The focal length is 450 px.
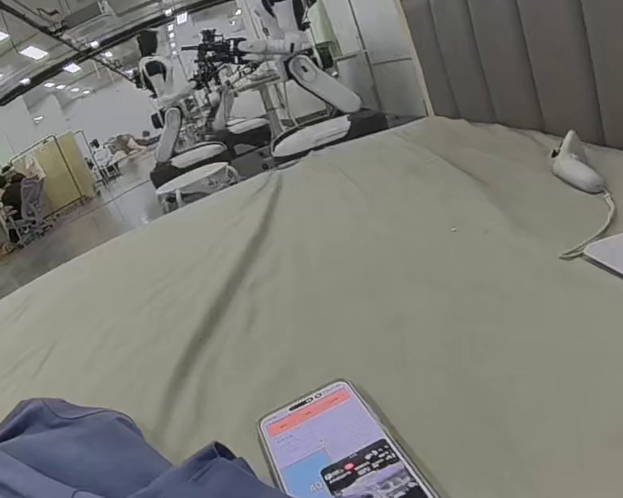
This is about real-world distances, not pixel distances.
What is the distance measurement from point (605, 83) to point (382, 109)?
401.2 cm

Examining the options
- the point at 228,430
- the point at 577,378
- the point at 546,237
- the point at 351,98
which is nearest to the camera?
the point at 577,378

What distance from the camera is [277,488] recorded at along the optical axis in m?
0.232

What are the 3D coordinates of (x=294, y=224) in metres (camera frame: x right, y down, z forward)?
(-0.026, -0.038, 0.685)

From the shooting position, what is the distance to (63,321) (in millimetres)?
673

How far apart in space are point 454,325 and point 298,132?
2523mm

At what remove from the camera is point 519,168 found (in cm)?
62.6

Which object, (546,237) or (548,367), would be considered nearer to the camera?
(548,367)

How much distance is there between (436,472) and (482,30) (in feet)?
2.991

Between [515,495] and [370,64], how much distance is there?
454.0 cm

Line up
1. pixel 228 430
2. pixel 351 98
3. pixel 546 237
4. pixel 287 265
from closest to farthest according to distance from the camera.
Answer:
pixel 228 430 → pixel 546 237 → pixel 287 265 → pixel 351 98

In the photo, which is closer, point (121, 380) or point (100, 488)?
point (100, 488)

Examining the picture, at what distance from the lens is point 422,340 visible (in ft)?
1.076

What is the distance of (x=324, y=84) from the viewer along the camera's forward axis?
2.679 m

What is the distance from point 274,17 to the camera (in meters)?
2.428

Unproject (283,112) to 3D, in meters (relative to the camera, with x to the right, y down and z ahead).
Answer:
(-0.300, -1.459, 4.729)

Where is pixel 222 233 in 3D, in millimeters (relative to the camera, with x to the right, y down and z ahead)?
(-153, -31, 780)

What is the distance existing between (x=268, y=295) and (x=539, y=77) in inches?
25.32

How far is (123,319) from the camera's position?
1.881 feet

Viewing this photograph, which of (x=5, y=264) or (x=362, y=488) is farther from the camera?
(x=5, y=264)

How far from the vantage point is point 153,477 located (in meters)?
0.251

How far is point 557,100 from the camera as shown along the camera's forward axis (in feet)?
2.329

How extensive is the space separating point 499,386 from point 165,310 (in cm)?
42.0
